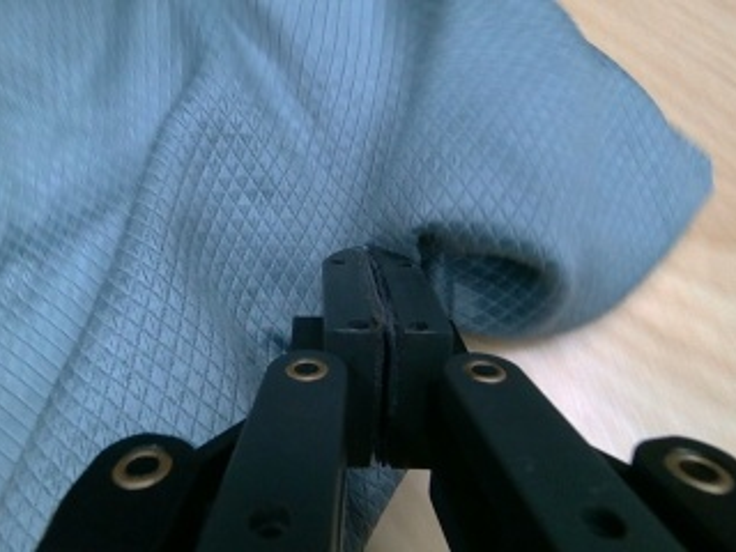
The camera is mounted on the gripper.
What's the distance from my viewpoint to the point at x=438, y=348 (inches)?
2.9 inches

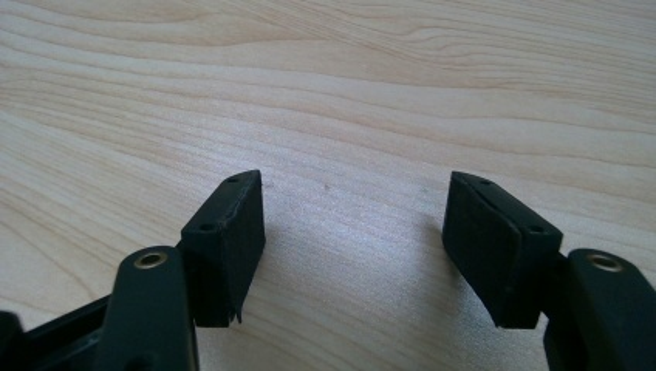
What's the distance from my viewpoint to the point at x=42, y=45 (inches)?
5.9 inches

